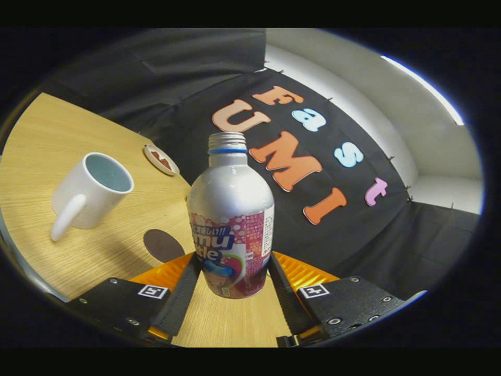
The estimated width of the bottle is 5.9 cm.
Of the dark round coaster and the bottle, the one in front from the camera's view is the bottle.
